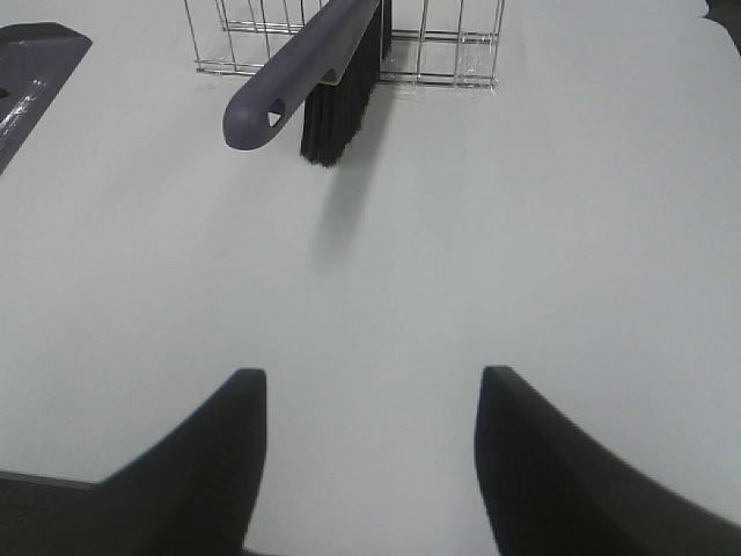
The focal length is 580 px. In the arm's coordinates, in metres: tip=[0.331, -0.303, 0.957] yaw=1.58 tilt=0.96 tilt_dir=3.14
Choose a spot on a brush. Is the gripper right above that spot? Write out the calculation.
Brush: at (307, 70)
Going straight down, the gripper lands: below the image
Offset right in the image ≈ -0.033 m
Offset up in the image ≈ 0.265 m
Image right, in the arm's axes = (cos(yaw), sin(yaw)) = (cos(1.58), sin(1.58)) = (-0.009, 1.000)
Image up, in the arm's axes = (-sin(yaw), cos(yaw)) = (-1.000, -0.009)
Move = offset right × image right + offset up × image up = -0.033 × (-0.009, 1.000) + 0.265 × (-1.000, -0.009) = (-0.265, -0.035) m
New position = tip + move = (0.331, -0.303) + (-0.265, -0.035) = (0.066, -0.338) m
Distance to move = √((-0.265)² + (-0.035)²) = 0.267 m
Lined up (within 0.02 m)? 0.267 ≥ 0.02, so no
